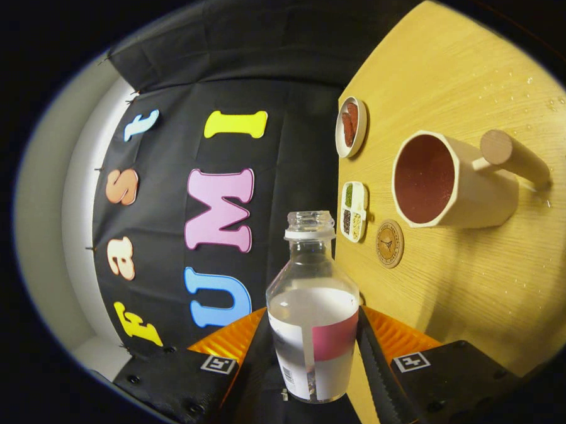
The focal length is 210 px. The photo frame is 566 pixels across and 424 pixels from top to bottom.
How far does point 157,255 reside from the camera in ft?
2.561

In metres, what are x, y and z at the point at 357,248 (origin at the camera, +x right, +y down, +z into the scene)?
(0.174, 0.099, 0.454)

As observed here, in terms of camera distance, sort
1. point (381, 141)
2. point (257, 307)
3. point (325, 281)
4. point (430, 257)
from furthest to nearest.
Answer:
point (257, 307) → point (381, 141) → point (430, 257) → point (325, 281)

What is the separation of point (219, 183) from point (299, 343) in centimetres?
78.3

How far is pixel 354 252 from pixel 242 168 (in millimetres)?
570

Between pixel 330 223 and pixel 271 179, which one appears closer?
pixel 330 223

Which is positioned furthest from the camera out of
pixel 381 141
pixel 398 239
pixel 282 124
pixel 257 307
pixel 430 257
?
pixel 282 124

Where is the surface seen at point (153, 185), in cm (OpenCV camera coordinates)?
(-61.0, -14.7, 82.4)

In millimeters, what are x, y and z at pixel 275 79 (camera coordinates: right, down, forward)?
(-79, -805, 880)

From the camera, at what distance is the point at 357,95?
22.59 inches

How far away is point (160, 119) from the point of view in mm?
881

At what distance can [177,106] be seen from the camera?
2.903 ft

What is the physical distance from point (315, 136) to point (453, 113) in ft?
2.219

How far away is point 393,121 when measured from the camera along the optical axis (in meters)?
0.357

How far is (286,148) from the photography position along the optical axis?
0.813 metres

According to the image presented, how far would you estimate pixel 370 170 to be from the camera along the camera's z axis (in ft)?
1.476

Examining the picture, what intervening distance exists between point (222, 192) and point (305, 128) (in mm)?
464

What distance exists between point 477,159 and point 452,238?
0.160 m

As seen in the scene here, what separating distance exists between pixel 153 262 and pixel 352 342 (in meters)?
0.941

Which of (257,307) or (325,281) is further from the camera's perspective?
(257,307)

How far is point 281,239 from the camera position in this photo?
2.496ft

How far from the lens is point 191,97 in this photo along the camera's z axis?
88.9 centimetres

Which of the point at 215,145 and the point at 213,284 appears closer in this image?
the point at 213,284
